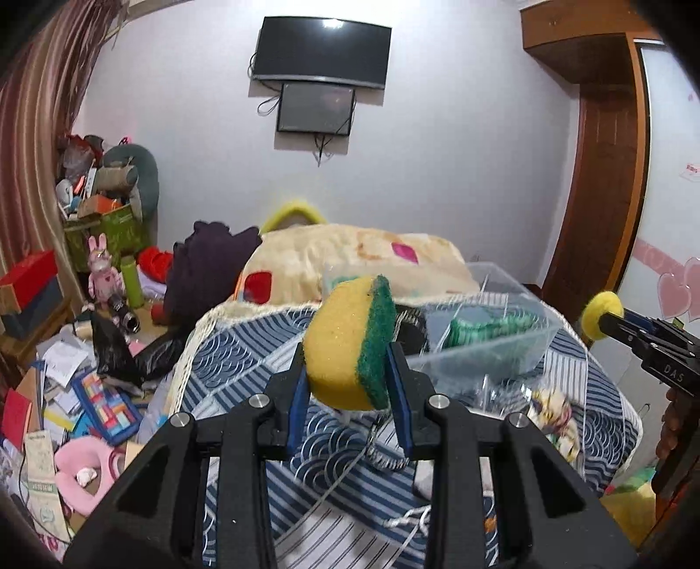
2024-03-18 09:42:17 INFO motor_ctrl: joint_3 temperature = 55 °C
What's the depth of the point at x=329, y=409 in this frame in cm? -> Roughly 23.1 centimeters.
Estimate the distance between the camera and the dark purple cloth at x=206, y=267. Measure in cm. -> Roughly 63.4 centimeters from the viewpoint.
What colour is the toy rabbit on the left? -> Pink
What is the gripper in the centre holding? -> A yellow and green sponge
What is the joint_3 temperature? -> The joint_3 temperature is 55 °C.
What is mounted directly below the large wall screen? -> A smaller screen
